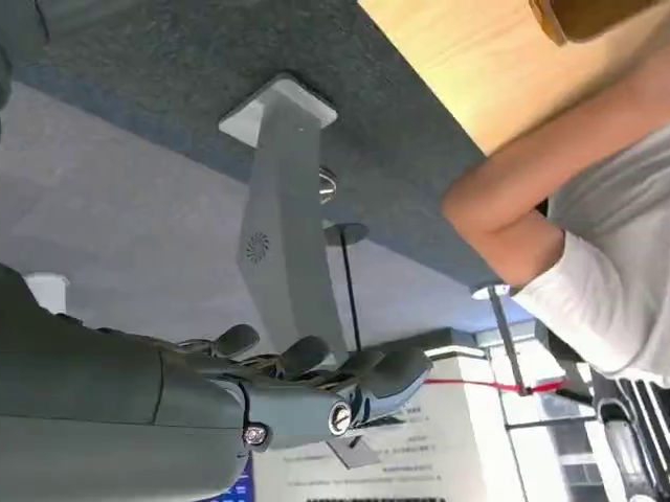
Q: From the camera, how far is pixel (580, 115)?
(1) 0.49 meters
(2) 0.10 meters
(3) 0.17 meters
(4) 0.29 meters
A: (1)
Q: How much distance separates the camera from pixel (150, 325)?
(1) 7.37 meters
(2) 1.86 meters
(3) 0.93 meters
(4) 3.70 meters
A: (4)
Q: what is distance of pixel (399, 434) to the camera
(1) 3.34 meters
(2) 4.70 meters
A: (2)
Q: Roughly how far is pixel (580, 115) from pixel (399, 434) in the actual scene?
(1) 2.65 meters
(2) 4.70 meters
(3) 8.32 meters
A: (2)
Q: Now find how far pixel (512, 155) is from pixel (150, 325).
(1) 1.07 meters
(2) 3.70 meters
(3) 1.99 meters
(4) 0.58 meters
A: (2)
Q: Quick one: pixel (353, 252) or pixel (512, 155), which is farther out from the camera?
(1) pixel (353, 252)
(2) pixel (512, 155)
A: (1)
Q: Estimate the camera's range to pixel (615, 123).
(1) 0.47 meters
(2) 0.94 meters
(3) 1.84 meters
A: (1)
